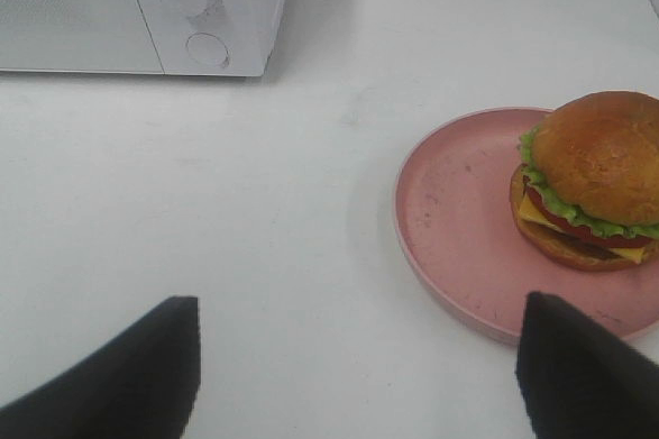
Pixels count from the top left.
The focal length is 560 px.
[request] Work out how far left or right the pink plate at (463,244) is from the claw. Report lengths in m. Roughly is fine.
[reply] Right by 0.08 m.
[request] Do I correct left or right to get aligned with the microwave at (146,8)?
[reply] Left.
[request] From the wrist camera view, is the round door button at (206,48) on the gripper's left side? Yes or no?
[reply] Yes.
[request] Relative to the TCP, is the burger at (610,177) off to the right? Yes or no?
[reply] Yes.
